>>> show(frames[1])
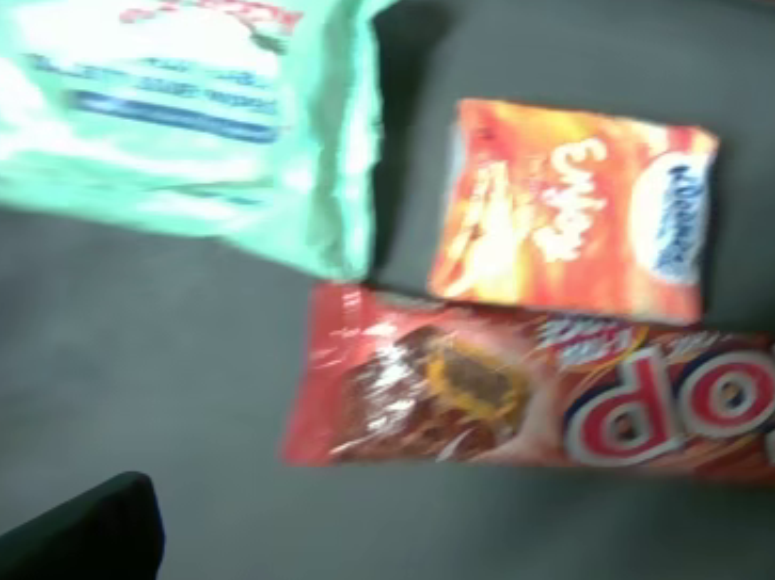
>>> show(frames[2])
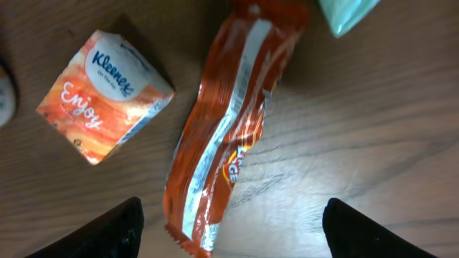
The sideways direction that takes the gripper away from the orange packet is right.
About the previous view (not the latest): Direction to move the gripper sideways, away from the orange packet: left.
